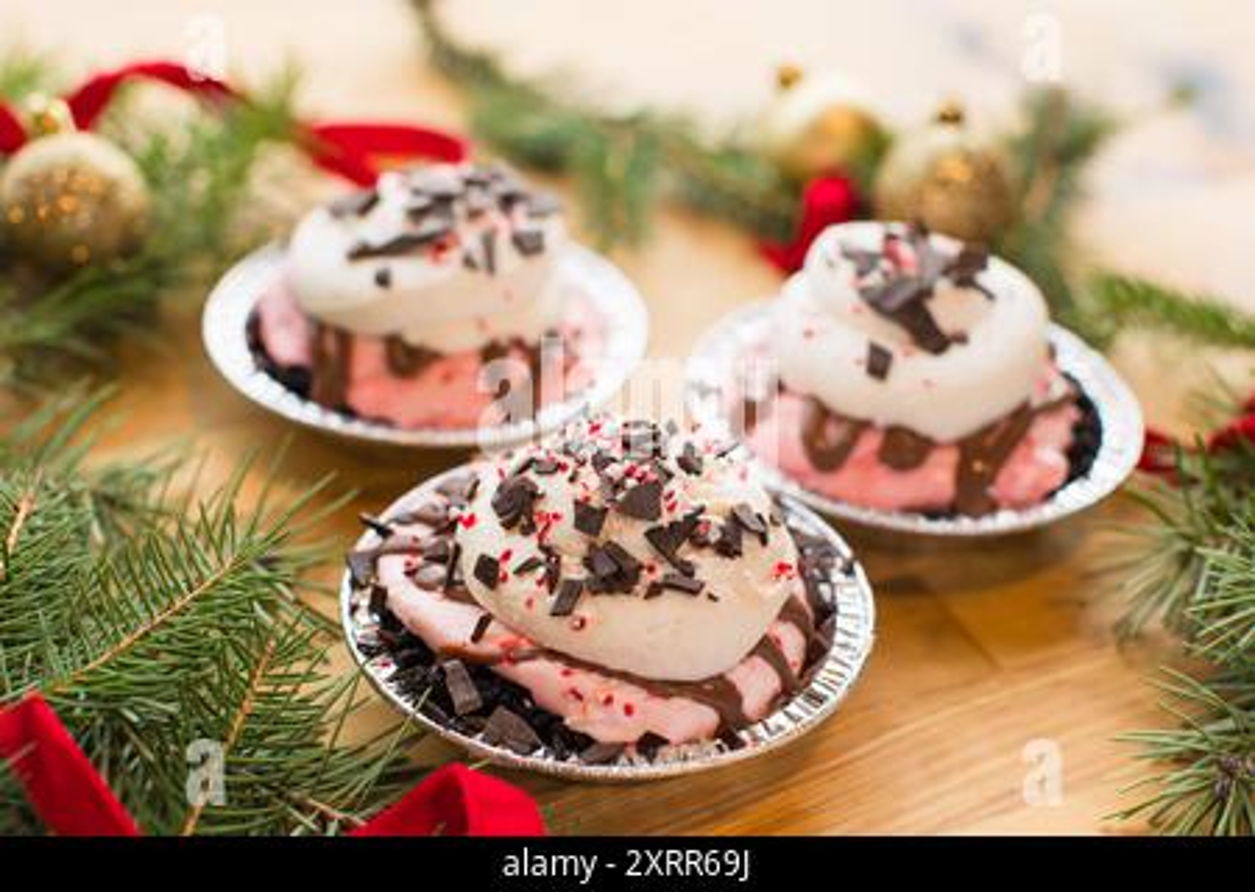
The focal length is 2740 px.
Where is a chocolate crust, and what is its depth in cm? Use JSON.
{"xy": [550, 726], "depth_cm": 61.3}
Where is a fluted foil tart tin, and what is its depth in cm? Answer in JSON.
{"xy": [670, 756], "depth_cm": 61.1}
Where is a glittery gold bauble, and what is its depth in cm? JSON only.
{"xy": [946, 182], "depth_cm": 81.7}
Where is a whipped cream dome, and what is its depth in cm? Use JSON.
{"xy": [620, 550], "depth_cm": 61.7}
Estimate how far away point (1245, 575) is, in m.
0.629
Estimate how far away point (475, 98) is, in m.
0.938
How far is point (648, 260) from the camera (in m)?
0.864
